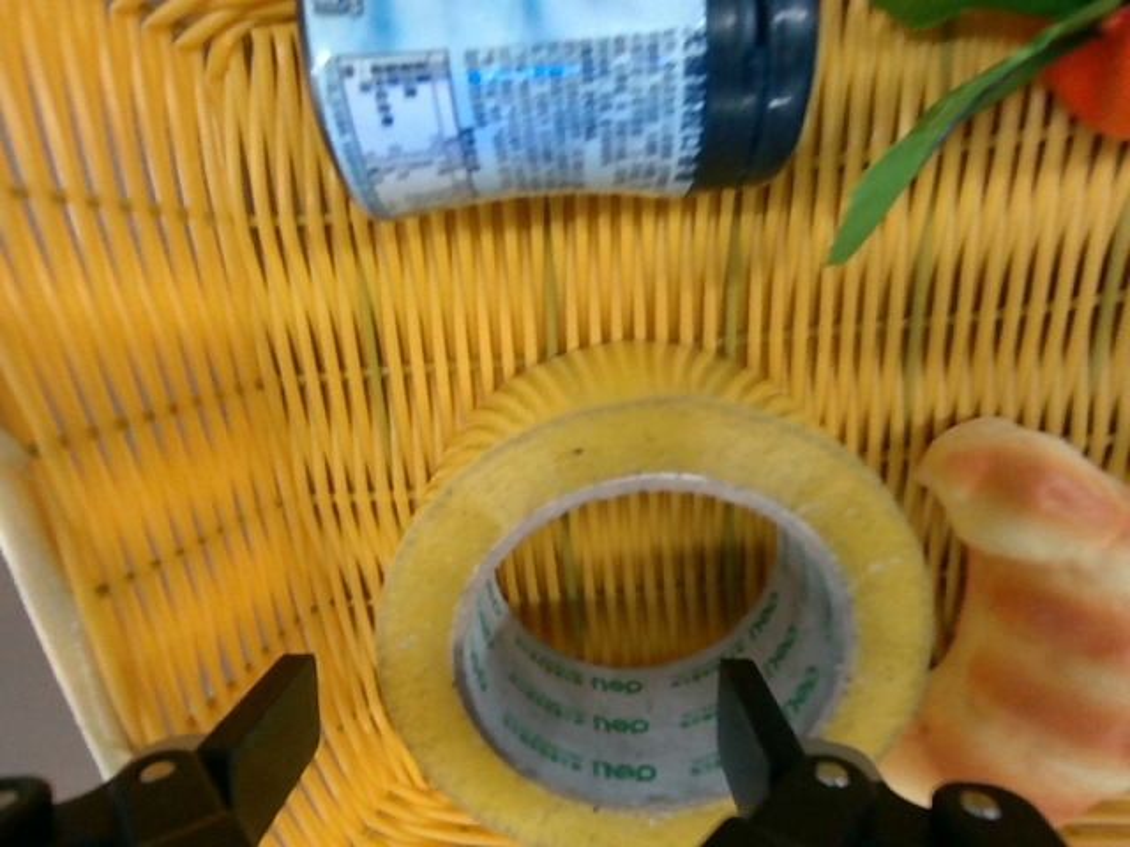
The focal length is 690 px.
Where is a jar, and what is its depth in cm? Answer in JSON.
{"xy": [548, 97], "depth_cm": 10.5}
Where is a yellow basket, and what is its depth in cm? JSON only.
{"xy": [196, 353], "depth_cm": 15.5}
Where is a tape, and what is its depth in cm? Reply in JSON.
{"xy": [424, 618], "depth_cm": 12.9}
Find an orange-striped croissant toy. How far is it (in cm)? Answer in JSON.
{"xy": [1024, 584], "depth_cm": 15.4}
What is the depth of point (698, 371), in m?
0.150
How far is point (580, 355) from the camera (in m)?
0.162
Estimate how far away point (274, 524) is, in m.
0.180
